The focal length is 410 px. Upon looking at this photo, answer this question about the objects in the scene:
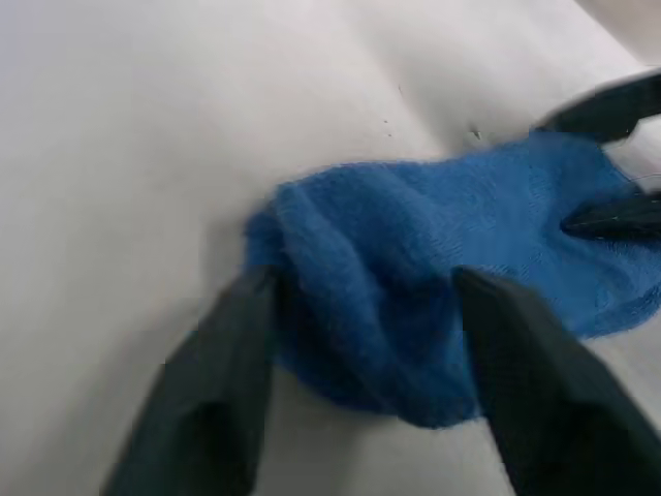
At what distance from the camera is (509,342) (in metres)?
0.072

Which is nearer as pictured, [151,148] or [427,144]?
[151,148]

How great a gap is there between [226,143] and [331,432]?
0.093 metres

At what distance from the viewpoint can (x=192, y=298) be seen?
0.329 ft

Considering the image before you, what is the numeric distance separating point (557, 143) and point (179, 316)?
6.12 inches

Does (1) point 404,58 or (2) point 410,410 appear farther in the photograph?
(1) point 404,58

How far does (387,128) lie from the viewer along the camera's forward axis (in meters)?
0.167

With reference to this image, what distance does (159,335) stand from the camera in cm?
9.5

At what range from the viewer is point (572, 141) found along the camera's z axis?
16.5cm

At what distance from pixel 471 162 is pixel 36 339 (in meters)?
0.144

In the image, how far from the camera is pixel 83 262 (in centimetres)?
9.8

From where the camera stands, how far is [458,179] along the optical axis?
0.143 m

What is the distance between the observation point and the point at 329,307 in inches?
3.63

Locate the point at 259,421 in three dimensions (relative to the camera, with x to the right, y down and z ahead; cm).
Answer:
(-1.4, 3.1, 7.6)

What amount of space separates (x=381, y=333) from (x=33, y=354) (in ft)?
0.254

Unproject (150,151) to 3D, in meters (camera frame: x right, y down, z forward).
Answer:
(-0.055, -0.031, 0.120)
